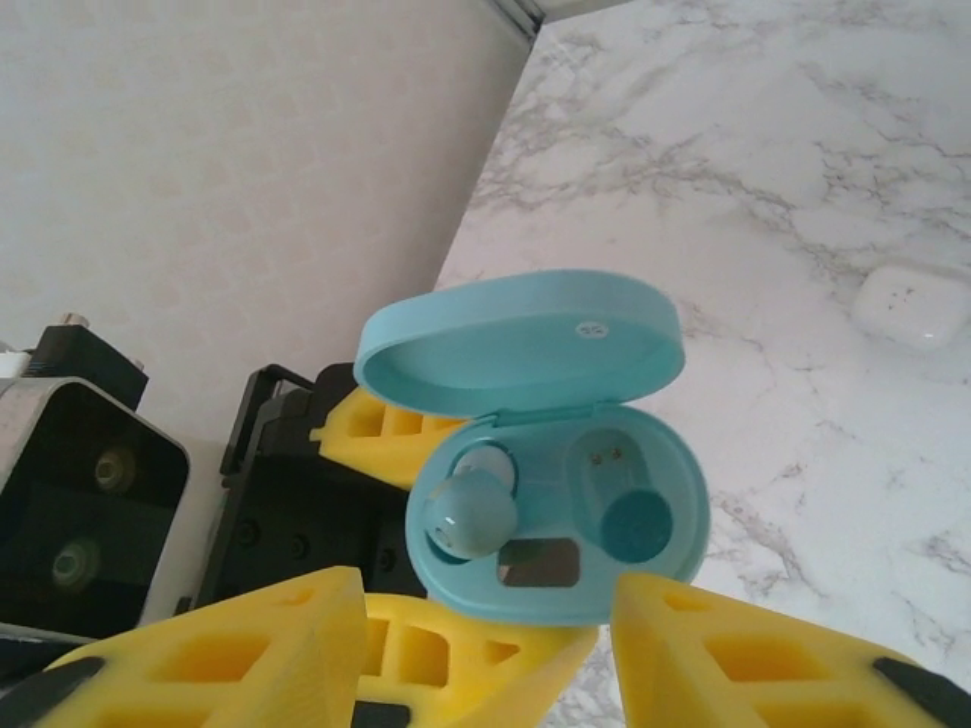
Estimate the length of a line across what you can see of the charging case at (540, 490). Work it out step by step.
Actual size ≈ 6.0 cm
Opposite edges: (505, 277), (563, 624)
Apparent size = √((563 - 505)² + (624 - 277)²) = 352 px
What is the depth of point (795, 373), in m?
0.413
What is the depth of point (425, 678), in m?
0.114
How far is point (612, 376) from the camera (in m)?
0.117
